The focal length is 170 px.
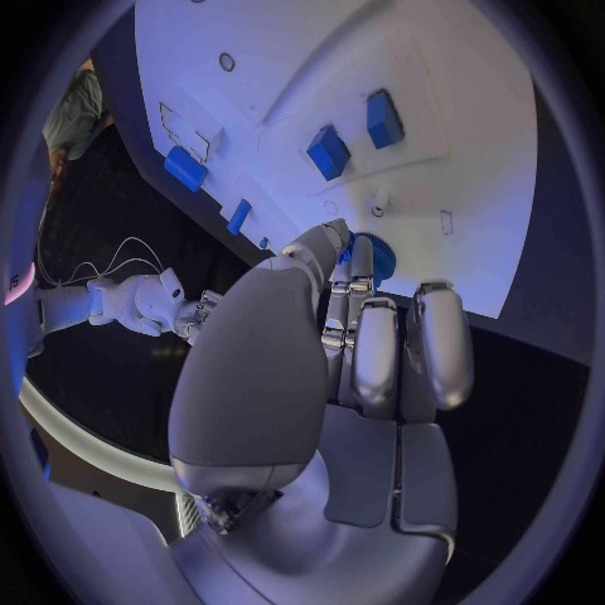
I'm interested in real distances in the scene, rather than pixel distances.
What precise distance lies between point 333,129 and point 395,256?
0.119 m

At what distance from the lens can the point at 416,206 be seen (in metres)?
0.100

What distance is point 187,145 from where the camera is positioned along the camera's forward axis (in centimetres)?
14.3

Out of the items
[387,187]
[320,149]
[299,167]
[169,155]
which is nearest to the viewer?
[320,149]

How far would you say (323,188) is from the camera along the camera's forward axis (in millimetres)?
137

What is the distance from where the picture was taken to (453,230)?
92 mm

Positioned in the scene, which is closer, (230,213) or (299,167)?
(299,167)

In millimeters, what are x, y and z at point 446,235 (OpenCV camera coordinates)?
(108, -41, 99)

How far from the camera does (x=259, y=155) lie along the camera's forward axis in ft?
0.456

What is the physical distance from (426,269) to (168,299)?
1.393 ft

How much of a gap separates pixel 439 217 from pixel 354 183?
67 millimetres

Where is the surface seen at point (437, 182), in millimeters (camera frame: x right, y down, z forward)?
(82, -59, 76)

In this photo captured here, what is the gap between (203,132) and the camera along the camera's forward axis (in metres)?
0.113

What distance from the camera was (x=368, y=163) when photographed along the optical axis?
3.53 inches

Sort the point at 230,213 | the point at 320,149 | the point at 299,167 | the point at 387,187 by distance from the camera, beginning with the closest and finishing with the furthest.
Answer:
the point at 320,149, the point at 387,187, the point at 299,167, the point at 230,213

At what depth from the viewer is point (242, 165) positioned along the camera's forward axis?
0.533 ft

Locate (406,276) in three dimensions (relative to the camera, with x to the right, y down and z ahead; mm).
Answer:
(117, -24, 175)

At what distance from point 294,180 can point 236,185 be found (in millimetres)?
105

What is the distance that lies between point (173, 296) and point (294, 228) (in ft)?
0.880

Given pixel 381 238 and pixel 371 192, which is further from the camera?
pixel 381 238

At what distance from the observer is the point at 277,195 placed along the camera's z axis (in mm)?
182

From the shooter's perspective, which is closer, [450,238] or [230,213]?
[450,238]

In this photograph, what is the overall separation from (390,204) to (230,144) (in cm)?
16.3
